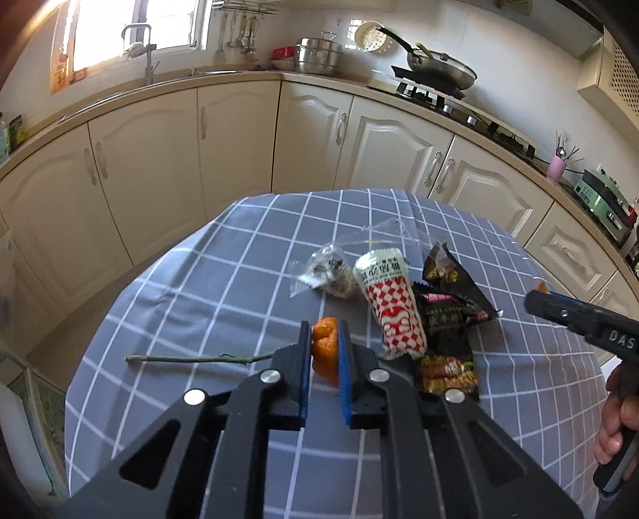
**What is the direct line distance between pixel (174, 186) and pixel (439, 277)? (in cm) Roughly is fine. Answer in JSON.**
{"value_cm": 102}

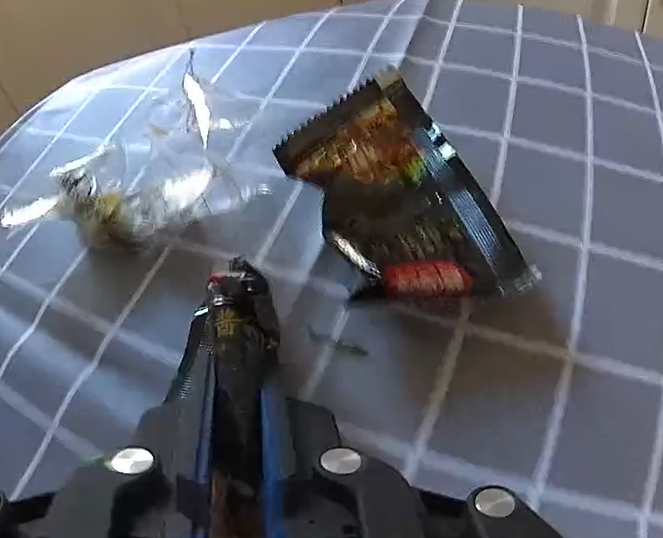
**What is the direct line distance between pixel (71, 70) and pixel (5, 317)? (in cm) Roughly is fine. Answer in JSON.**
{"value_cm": 95}

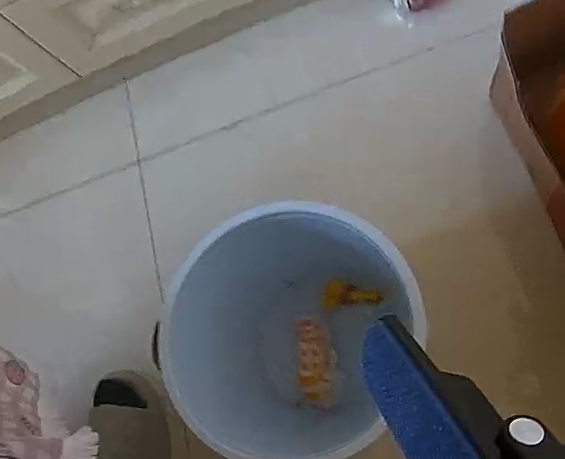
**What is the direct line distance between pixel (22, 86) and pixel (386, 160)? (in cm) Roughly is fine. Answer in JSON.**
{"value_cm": 60}

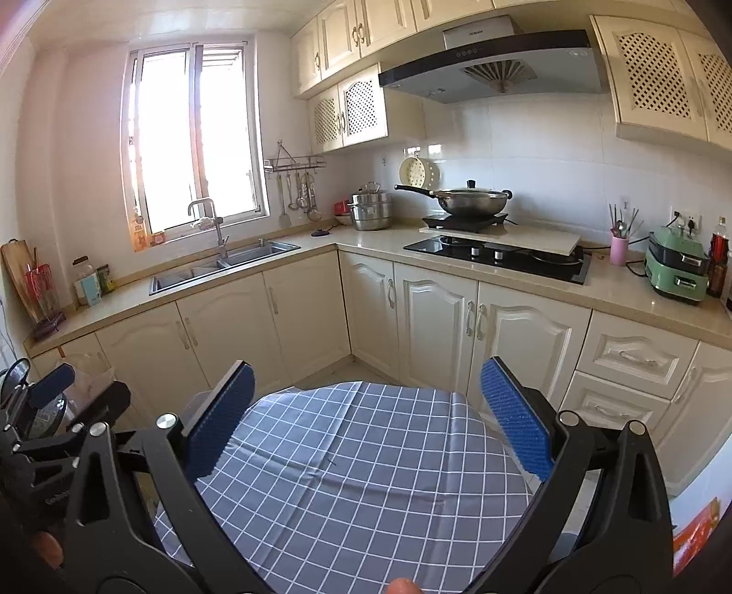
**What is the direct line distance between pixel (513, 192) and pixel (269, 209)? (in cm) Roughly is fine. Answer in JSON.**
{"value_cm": 148}

